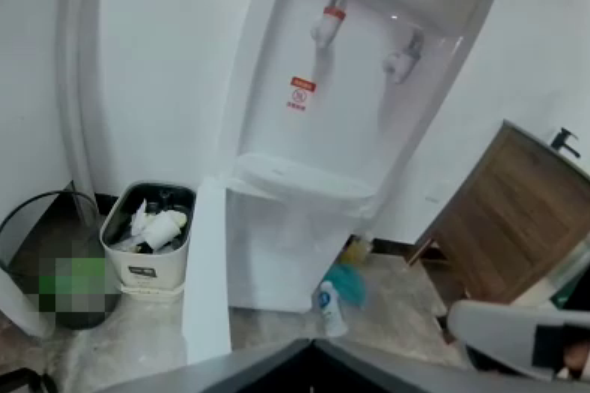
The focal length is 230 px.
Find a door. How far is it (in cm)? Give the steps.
Location: (207, 279)
Endpoints: (185, 272), (226, 270)
Span in the image = √((226 - 185)² + (272 - 270)²) = 41 px
Real span ≈ 4.3 cm
Distance = focal length × real span / span in the image = 230 × 4.3 / 41 = 24.1 cm
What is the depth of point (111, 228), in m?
0.42
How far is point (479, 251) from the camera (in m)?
0.67
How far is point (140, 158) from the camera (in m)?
0.51
